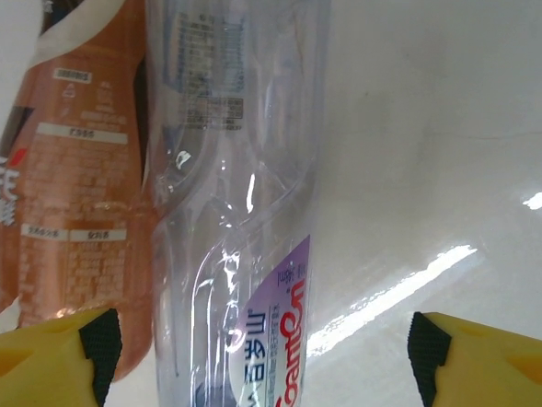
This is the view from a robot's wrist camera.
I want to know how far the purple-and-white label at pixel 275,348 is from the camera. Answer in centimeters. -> 11.1 centimeters
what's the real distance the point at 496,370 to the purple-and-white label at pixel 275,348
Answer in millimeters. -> 62 millimeters
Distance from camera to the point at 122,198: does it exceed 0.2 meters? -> no
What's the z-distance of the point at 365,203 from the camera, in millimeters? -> 140 millimeters
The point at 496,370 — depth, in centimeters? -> 6.4 centimeters
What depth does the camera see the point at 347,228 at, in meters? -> 0.143 meters
